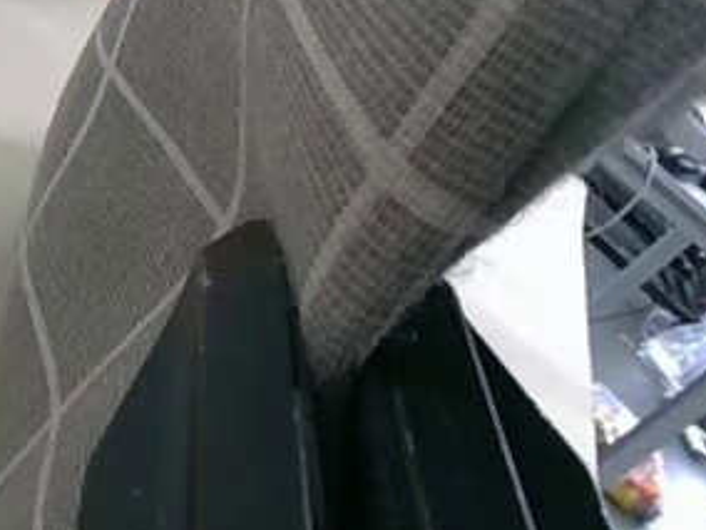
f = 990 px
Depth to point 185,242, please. The distance between the lens and point 185,242 is 4.4 inches.
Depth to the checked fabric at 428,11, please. The distance between the lens and the checked fabric at 428,11 is 2.8 inches.
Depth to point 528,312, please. The distance between the lens and point 528,312 is 16.4 inches.
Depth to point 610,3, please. The distance between the lens and point 610,3 is 2.5 inches.
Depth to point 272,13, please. The distance between the lens and point 272,13 is 3.9 inches.
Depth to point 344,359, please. The distance between the lens and point 344,359 is 2.8 inches.
